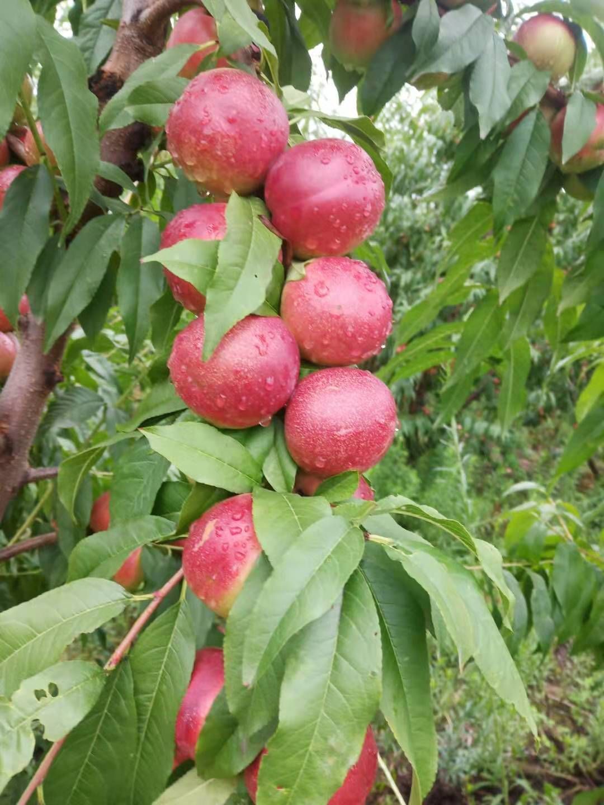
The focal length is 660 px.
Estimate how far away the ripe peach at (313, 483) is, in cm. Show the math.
Edges: (295, 484), (373, 490)
Actual size ≈ 5.5 cm
Apparent size = √((373 − 295)² + (490 − 484)²) = 78 px
Depth = focal length × actual size / apparent size = 660 × 5.5 / 78 = 46.5 cm
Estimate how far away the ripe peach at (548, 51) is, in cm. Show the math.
Edges: (522, 23), (570, 70)
Actual size ≈ 7.2 cm
Apparent size = √((570 − 522)² + (70 − 23)²) = 67 px
Depth = focal length × actual size / apparent size = 660 × 7.2 / 67 = 70.9 cm
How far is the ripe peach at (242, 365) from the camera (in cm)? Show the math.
Edges: (168, 366), (300, 366)
Actual size ≈ 8.4 cm
Apparent size = 300 − 168 = 132 px
Depth = focal length × actual size / apparent size = 660 × 8.4 / 132 = 42.0 cm
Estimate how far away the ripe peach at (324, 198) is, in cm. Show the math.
Edges: (263, 196), (384, 196)
Actual size ≈ 8.4 cm
Apparent size = 384 − 263 = 121 px
Depth = focal length × actual size / apparent size = 660 × 8.4 / 121 = 45.8 cm
